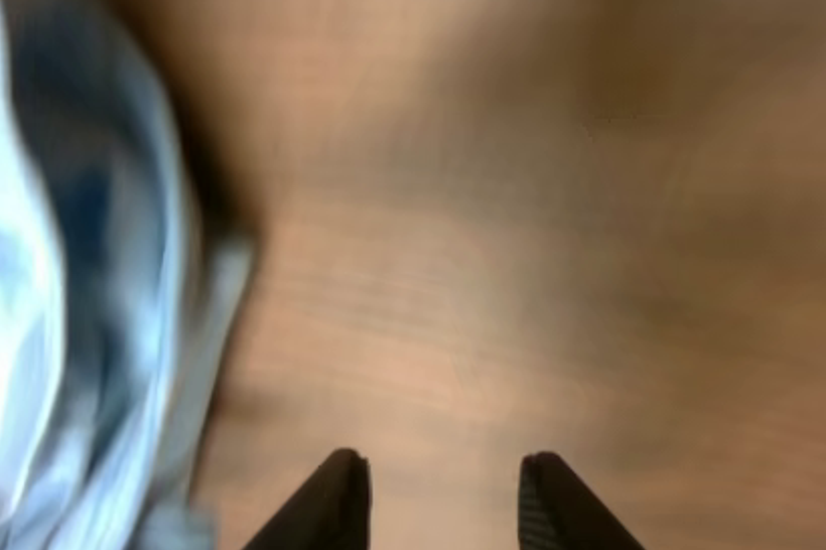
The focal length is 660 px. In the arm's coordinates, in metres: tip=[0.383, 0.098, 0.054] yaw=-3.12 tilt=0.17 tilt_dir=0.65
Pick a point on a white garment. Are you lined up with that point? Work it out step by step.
White garment: at (1, 230)
Spot straight below the gripper: (478, 269)
Gap right in the picture ≈ -0.103 m
Gap up in the picture ≈ 0.010 m
Picture right, in the arm's axes = (cos(yaw), sin(yaw)) = (cos(-3.12), sin(-3.12)) = (-1.000, -0.022)
Picture up, in the arm's axes = (-sin(yaw), cos(yaw)) = (0.022, -1.000)
Move = gap right × picture right + gap up × picture up = -0.103 × (-1.000, -0.022) + 0.010 × (0.022, -1.000) = (0.103, -0.008) m
Target = tip + move = (0.383, 0.098) + (0.103, -0.008) = (0.486, 0.090) m
Length of the move = √(0.103² + (-0.008)²) = 0.103 m
Lined up (within 0.02 m)? 0.103 ≥ 0.02, so no
